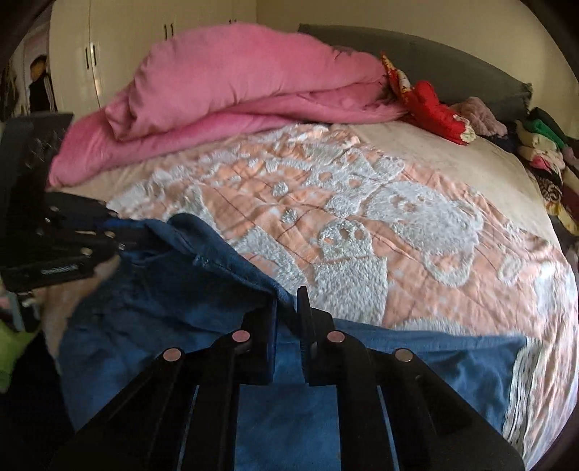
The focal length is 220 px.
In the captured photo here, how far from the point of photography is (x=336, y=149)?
39.0 centimetres

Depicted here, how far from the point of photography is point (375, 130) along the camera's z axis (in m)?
0.566

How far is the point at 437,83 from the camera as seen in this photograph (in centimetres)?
100.9

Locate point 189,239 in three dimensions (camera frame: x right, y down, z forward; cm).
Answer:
(-6.4, 0.1, 13.4)

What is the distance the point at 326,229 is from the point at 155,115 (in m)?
0.357

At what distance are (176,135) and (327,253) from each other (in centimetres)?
43.3

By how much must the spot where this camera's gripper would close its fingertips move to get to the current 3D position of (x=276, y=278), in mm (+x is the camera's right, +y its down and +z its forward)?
(-11, 2, 83)

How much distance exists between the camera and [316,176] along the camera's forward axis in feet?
1.097

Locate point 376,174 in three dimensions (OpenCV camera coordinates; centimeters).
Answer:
(15.2, -10.9, 34.9)

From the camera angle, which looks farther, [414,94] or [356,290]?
[414,94]

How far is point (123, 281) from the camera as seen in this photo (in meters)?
0.174

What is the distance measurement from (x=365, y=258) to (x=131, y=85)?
540 mm

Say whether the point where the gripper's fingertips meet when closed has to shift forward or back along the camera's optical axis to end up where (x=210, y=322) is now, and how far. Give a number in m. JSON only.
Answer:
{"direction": "forward", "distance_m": 0.025}

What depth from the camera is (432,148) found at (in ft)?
1.694

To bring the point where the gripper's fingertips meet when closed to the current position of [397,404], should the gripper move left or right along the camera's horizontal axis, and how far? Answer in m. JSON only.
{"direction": "right", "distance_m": 0.033}

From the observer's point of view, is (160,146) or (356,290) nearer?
(356,290)

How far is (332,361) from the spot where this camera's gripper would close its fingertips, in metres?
0.063

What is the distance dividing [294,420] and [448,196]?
1.334ft

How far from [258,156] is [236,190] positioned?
10.9 cm

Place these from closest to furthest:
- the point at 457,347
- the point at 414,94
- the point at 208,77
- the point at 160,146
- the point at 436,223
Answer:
the point at 457,347 < the point at 436,223 < the point at 208,77 < the point at 160,146 < the point at 414,94

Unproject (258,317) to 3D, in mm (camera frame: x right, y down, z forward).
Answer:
(-13, 34, 92)

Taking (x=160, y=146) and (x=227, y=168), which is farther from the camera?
(x=160, y=146)

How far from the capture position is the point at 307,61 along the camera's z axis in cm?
40.6

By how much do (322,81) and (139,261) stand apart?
0.580 m

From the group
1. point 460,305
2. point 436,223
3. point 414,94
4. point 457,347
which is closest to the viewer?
point 457,347

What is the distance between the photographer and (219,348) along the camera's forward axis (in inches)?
2.69

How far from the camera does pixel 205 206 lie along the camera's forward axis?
27.5cm
